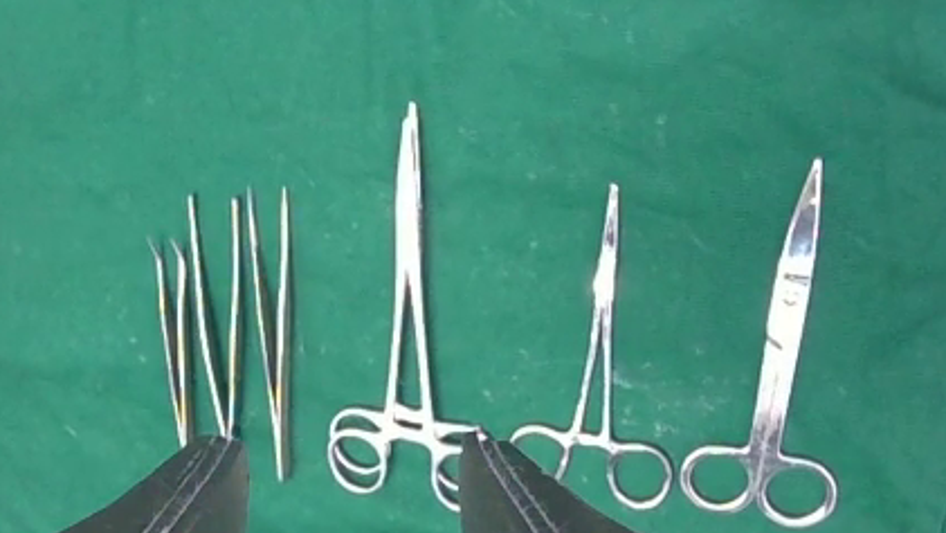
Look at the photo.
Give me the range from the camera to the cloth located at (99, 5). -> approx. 13.7 inches
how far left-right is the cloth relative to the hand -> 3.8 inches to the left
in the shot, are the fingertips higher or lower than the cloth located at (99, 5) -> lower
